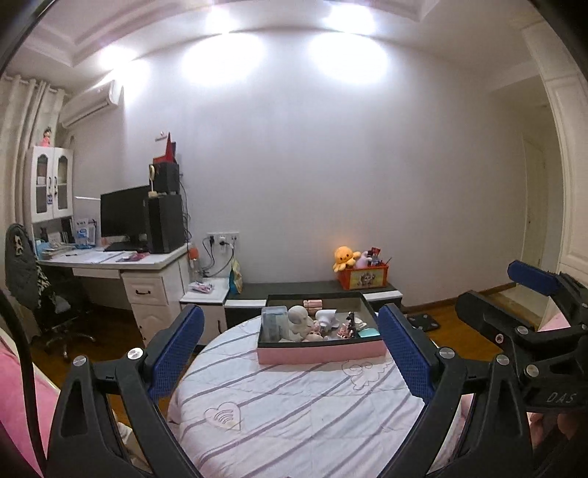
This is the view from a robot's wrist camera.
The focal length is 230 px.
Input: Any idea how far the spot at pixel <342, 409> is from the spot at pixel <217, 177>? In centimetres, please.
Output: Somewhere around 153.0 cm.
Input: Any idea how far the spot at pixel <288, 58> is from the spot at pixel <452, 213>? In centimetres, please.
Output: Somewhere around 190.6 cm.
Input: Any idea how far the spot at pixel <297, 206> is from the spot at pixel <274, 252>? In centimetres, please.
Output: Somewhere around 36.3 cm.
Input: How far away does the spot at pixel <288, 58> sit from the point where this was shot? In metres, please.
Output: Approximately 1.345 m.
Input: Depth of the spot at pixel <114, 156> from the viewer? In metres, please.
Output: 1.402 m or so.
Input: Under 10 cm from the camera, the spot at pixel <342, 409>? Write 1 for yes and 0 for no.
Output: 0
